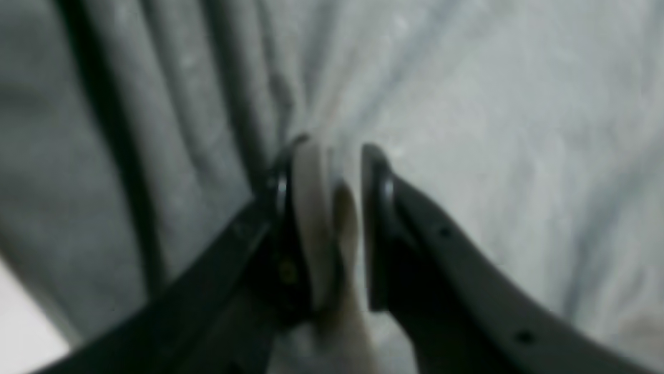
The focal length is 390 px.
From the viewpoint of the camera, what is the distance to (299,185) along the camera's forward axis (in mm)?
91

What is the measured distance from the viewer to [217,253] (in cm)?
7.6

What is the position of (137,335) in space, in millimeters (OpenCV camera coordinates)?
(-28, 21, 57)

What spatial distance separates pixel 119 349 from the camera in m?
0.05

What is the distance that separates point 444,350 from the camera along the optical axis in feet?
0.23

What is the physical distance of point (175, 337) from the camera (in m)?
0.06

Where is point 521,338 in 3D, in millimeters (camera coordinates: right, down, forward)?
(27, 22, 54)

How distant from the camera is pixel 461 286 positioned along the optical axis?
2.55 inches

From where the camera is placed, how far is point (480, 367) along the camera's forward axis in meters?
0.06

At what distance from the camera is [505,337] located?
5.4cm

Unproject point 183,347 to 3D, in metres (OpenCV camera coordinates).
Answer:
(-0.021, 0.022, 0.054)

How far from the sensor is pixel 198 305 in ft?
0.21
